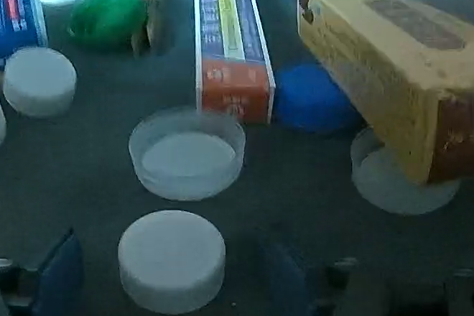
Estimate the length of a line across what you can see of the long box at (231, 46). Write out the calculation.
Actual span ≈ 3.0 cm
Edges: (195, 47), (266, 46)
Apparent span = √((266 − 195)² + (47 − 46)²) = 71 px
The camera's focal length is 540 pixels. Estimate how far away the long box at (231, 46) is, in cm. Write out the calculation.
Depth = focal length × actual span ÷ apparent span = 540 × 3.0 ÷ 71 = 22.8 cm
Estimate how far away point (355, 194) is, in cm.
16.9
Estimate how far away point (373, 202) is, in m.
0.165
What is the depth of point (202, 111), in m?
0.198
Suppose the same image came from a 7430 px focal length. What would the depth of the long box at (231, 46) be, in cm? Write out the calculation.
Depth = focal length × actual span ÷ apparent span = 7430 × 3.0 ÷ 71 = 313.9 cm
